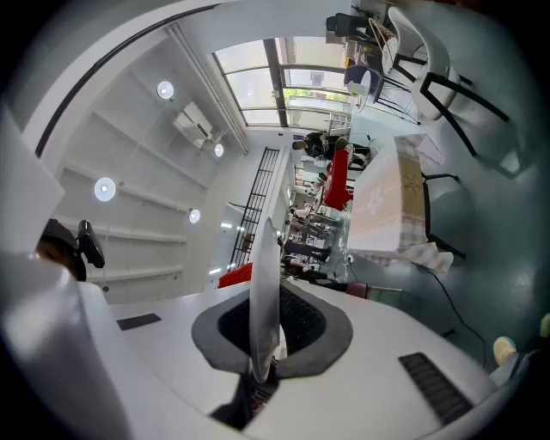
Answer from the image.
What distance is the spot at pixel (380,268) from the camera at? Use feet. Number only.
4.2
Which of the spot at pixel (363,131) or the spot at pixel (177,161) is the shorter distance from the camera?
spot at pixel (363,131)
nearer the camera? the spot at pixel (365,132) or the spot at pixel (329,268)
spot at pixel (365,132)
